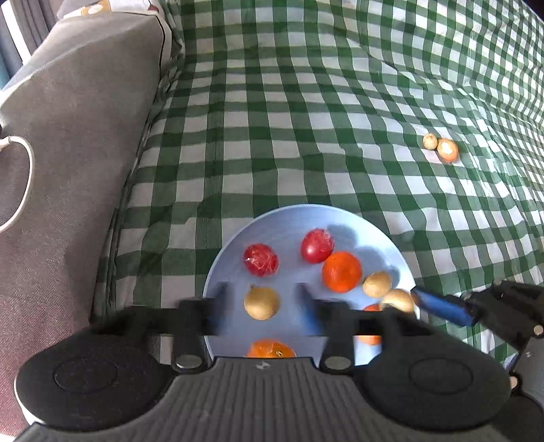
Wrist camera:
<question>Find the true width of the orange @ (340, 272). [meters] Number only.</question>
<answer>0.036</answer>
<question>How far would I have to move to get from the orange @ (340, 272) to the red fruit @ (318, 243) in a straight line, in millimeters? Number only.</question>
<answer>33</answer>
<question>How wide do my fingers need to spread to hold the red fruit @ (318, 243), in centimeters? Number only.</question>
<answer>3.2</answer>
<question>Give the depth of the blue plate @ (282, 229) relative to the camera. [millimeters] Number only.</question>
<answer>237</answer>
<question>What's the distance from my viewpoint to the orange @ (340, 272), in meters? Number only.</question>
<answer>0.207</answer>
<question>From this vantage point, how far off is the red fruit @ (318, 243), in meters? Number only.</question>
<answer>0.223</answer>
